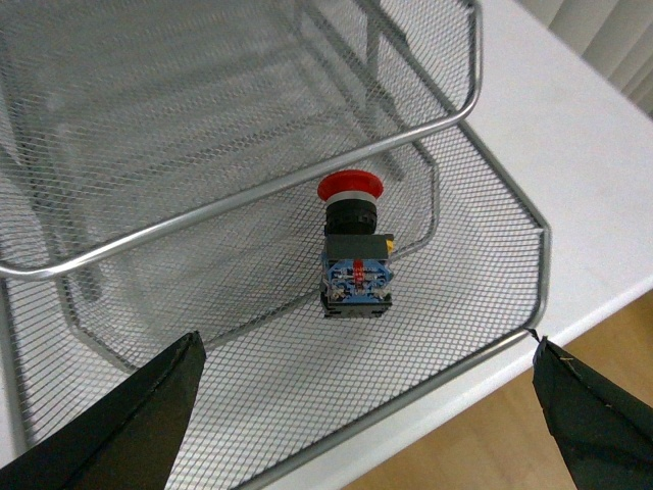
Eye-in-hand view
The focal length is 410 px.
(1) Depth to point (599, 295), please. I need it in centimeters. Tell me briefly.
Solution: From the lens, point (599, 295) is about 34.4 cm away.
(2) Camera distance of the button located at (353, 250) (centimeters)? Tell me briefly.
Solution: The button located at (353, 250) lies at roughly 21.8 cm from the camera.
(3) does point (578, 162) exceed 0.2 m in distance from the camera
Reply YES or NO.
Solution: YES
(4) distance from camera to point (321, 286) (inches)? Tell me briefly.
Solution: Point (321, 286) lies at roughly 8.7 in from the camera.
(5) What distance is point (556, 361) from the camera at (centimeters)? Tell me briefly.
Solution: The depth of point (556, 361) is 9.1 cm.
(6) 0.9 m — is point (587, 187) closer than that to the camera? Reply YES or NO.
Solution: YES
